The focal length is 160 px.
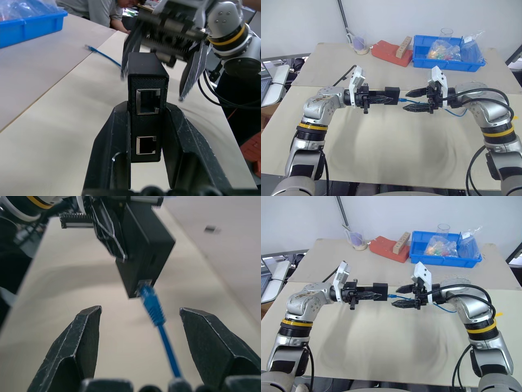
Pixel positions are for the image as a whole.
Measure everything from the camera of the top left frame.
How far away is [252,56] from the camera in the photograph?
278 millimetres

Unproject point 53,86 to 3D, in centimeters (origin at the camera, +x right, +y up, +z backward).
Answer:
(-14.8, 2.4, -31.1)

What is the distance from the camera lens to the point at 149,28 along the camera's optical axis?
16.5 cm

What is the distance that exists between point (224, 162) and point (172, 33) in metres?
0.25

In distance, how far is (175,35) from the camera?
0.16m

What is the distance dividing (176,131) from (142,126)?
0.072ft

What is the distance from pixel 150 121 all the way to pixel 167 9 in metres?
0.13

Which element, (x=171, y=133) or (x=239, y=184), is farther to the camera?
(x=239, y=184)

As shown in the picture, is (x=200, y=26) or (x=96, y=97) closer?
(x=200, y=26)

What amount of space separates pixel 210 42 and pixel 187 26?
0.17 m

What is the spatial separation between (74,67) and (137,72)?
0.34 m

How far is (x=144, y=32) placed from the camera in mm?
170

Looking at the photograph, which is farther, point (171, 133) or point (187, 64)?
point (187, 64)

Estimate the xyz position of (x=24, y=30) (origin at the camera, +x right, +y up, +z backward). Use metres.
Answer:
(-0.263, 0.171, -0.396)

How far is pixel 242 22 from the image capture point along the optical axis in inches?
9.74

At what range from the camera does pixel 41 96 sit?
28.2 cm

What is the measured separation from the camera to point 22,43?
0.40 meters

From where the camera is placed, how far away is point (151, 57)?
99mm

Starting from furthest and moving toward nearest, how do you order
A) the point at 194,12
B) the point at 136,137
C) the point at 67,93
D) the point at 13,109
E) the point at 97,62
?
the point at 97,62, the point at 67,93, the point at 13,109, the point at 194,12, the point at 136,137

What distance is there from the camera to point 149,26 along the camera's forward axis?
16.4 cm

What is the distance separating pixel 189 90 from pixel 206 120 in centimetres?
28.1

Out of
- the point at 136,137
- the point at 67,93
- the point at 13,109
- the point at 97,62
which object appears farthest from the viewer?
the point at 97,62

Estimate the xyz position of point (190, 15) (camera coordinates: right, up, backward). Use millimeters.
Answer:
(59, 81, -155)
